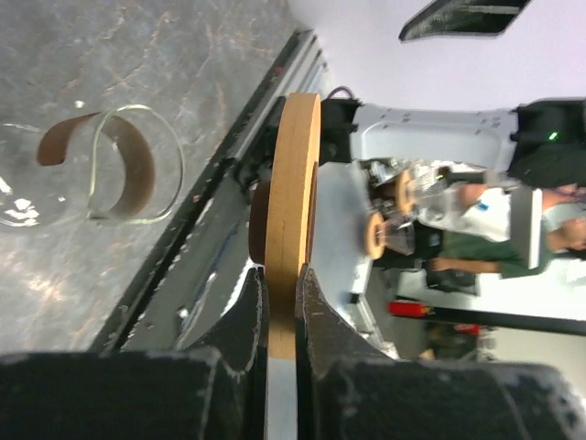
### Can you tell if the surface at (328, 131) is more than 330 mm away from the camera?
Yep.

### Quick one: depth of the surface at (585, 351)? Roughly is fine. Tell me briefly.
Looks like 3527 mm.

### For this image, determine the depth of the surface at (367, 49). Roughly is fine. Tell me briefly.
Roughly 776 mm.

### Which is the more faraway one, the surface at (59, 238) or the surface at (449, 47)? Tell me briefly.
The surface at (449, 47), I'd say.

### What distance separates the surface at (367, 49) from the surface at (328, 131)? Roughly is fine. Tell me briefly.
355 mm

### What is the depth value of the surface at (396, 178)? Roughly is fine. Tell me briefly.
1034 mm, roughly.

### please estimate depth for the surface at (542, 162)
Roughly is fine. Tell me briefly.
It's roughly 442 mm from the lens.

